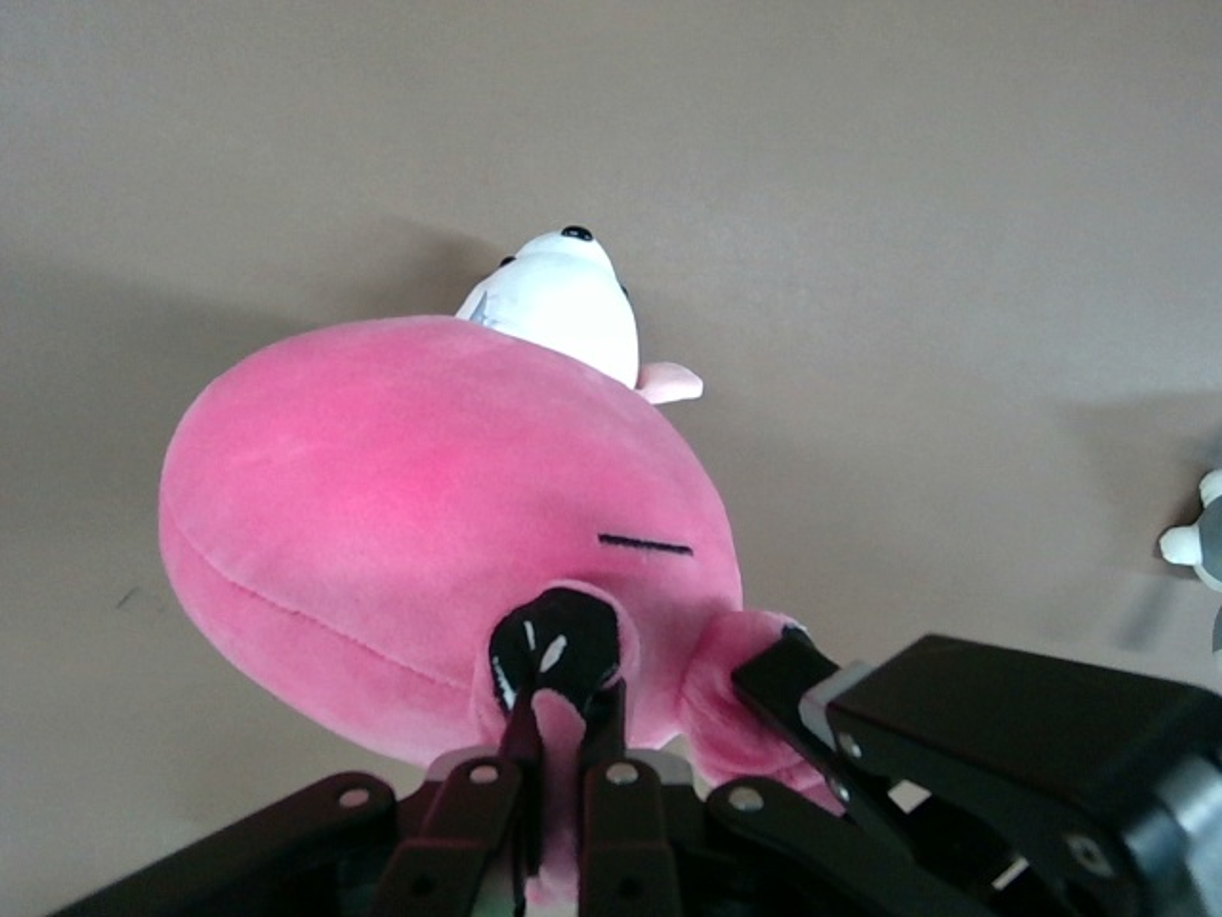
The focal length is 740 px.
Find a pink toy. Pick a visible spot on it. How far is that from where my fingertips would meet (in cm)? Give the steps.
Where the fingertips would meet: pixel (570, 746), depth: about 16.4 cm
Pink toy: pixel (379, 486), depth: about 19.8 cm
Forward = object depth - fingertip depth = 19.8 - 16.4 = 3.4 cm
Right of the fingertips: about -5.3 cm
Down from the fingertips: about -5.7 cm
Straight-line distance = sqrt(forward^2 + right^2 + down^2) = sqrt(3.4^2 + (-5.3)^2 + (-5.7)^2) = 8.5 cm
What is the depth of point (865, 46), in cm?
52.3
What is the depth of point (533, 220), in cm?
49.1
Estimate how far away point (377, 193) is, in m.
0.460
